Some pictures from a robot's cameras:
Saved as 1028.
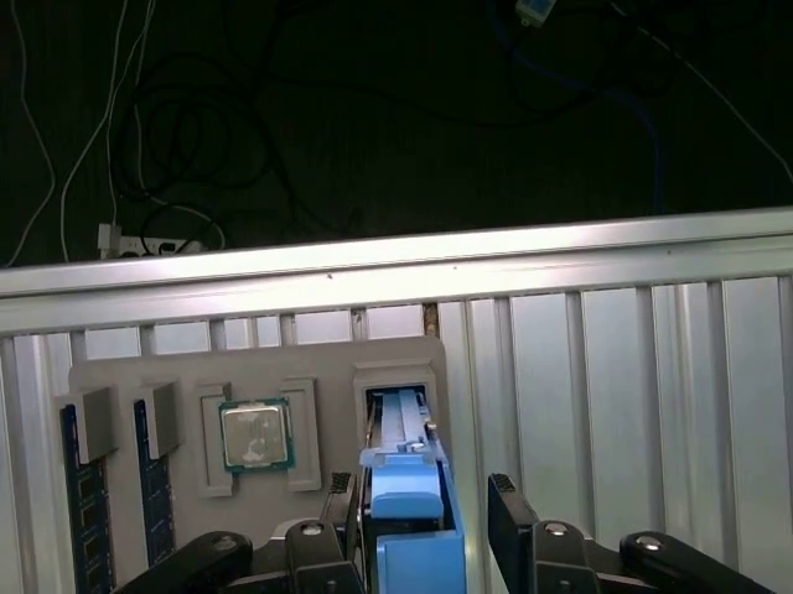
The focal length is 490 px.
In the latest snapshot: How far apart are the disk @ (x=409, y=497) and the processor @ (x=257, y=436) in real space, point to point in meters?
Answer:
0.157 m
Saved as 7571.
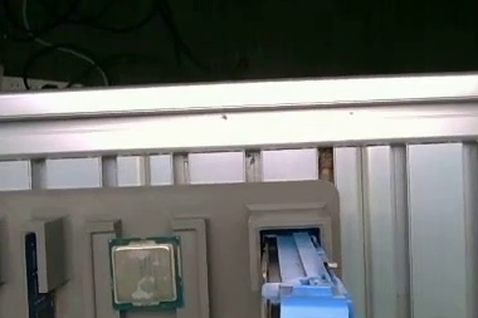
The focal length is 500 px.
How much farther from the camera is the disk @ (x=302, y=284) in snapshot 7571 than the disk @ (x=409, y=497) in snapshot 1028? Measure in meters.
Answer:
0.029 m
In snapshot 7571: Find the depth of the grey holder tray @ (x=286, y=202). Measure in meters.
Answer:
0.268 m
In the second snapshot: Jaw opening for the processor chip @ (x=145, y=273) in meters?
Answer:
0.036 m
